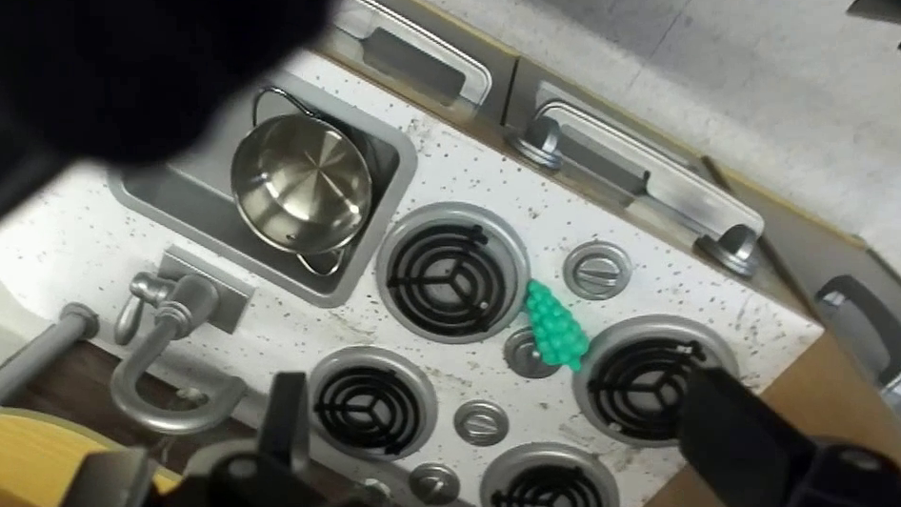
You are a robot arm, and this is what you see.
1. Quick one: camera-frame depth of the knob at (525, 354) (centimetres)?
63.1
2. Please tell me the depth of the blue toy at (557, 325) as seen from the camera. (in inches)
23.0
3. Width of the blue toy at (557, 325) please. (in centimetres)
3.9
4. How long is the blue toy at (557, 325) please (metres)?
0.081
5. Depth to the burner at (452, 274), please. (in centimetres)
61.1
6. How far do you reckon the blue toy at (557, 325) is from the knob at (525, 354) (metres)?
0.056
